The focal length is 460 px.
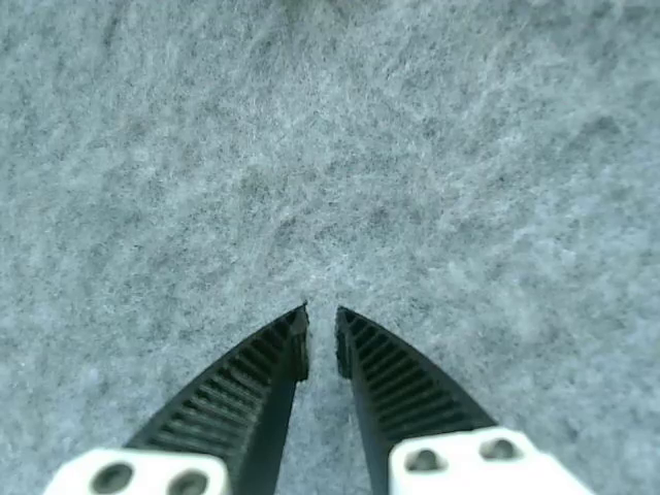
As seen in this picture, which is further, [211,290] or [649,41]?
[211,290]

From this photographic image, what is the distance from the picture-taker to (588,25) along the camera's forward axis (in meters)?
0.120

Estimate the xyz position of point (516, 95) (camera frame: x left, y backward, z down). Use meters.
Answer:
(-0.050, -0.125, -0.041)

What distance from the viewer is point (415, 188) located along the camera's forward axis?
13.1cm

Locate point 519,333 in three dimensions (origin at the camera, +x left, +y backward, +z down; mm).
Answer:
(-50, -123, 23)

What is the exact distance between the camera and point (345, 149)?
0.138 metres

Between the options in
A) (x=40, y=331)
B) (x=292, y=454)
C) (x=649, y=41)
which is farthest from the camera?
(x=40, y=331)

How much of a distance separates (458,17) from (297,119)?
0.053 m

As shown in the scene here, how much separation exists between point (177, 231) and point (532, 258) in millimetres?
107

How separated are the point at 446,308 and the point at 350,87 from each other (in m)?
0.070

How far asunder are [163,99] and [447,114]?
0.093 metres

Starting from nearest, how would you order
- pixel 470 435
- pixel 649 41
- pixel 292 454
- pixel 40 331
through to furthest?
pixel 470 435 < pixel 649 41 < pixel 292 454 < pixel 40 331

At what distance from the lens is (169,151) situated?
15.4 cm

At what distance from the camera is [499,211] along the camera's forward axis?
125 mm

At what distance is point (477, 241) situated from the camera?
12.6cm

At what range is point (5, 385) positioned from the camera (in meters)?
0.168

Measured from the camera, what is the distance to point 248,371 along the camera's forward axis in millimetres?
100

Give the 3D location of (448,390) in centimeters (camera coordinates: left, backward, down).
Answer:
(-2.3, -9.1, 2.8)

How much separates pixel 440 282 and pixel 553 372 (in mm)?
36

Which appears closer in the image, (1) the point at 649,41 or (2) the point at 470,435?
(2) the point at 470,435

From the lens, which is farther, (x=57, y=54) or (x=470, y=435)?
(x=57, y=54)

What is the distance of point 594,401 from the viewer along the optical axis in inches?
4.63
